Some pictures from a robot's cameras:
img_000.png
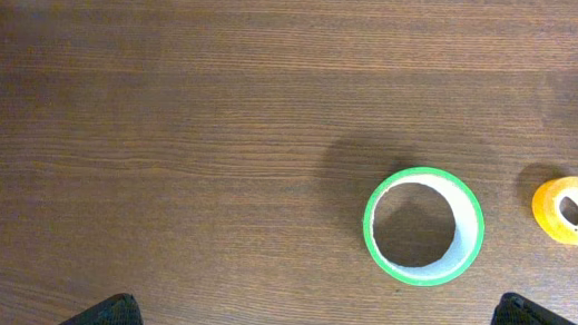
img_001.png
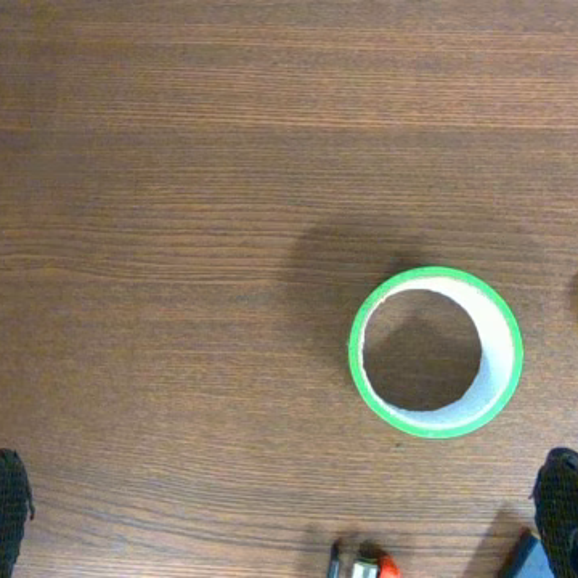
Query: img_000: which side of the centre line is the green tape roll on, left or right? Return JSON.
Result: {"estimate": "right"}
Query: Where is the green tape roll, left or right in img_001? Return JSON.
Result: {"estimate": "right"}
